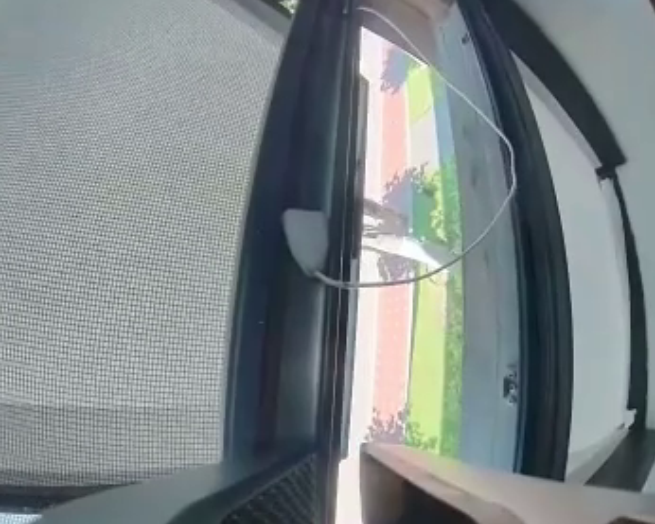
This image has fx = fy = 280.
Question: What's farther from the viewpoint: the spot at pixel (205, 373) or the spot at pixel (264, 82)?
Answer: The spot at pixel (264, 82) sits farther back.

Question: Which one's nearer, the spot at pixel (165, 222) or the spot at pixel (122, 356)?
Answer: Going with the spot at pixel (122, 356).

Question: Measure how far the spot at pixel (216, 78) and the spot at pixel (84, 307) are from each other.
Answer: I'd say 37.7 cm.

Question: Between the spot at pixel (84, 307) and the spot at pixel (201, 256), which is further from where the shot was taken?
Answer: The spot at pixel (201, 256) is further away.

